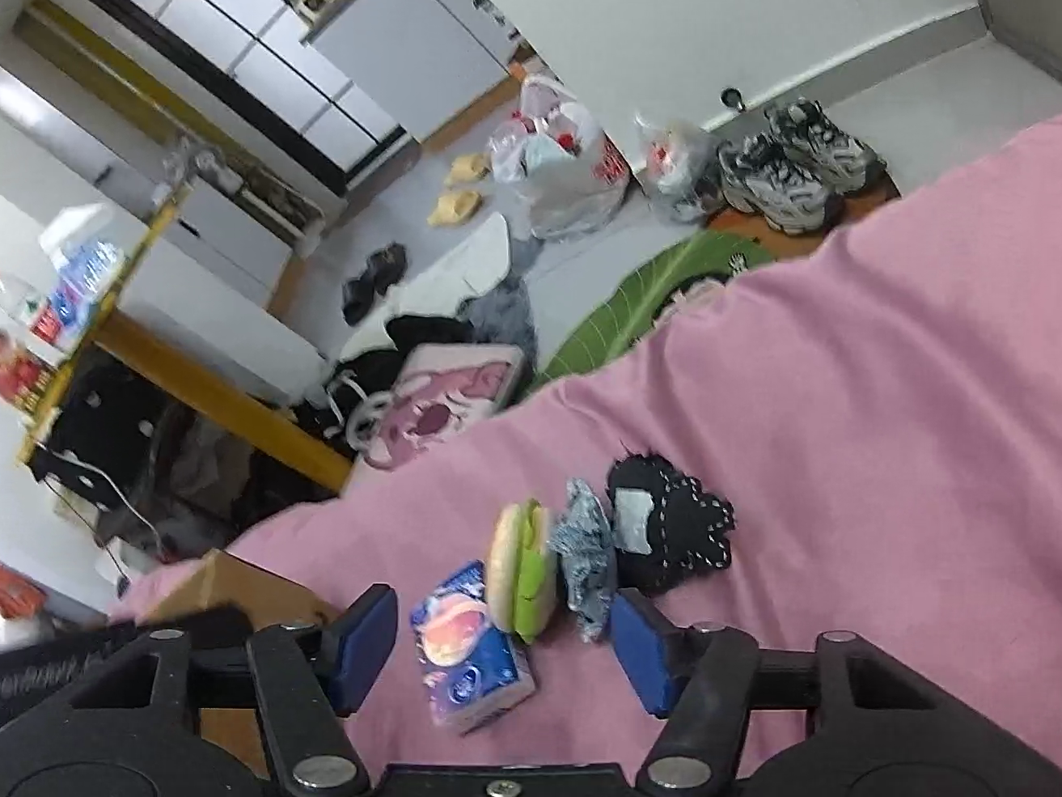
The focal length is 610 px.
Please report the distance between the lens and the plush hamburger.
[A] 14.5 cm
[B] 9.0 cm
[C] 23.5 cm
C
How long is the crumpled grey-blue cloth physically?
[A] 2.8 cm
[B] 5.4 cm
B
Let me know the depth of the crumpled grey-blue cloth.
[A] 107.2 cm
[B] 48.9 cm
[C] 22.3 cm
C
